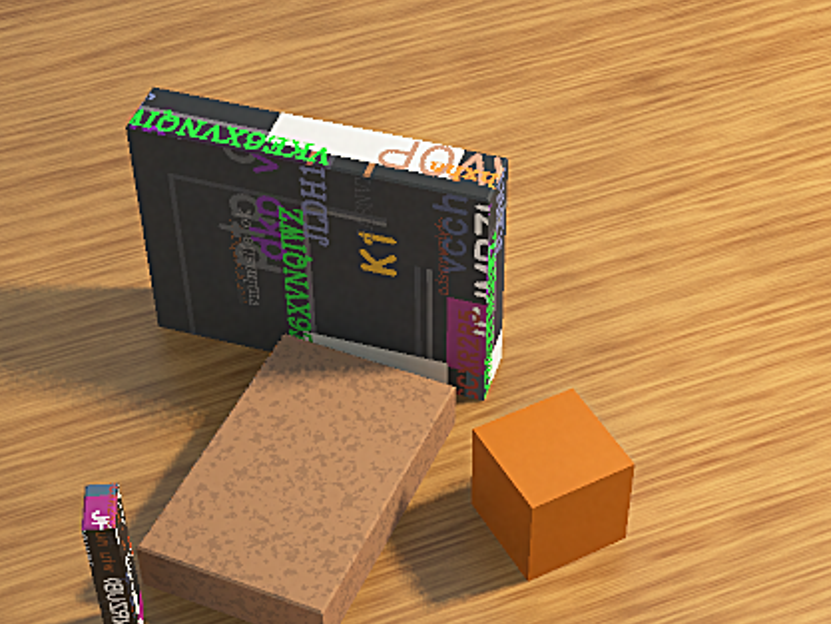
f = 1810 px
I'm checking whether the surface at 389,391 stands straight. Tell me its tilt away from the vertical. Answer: 90 deg
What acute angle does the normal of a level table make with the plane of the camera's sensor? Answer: 44 deg
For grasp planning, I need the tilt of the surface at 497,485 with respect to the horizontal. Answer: 90 deg
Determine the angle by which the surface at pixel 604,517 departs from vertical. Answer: 0 deg
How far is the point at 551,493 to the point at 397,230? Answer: 9.5 centimetres
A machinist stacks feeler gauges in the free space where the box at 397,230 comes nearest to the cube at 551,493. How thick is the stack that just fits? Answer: 3.6 centimetres
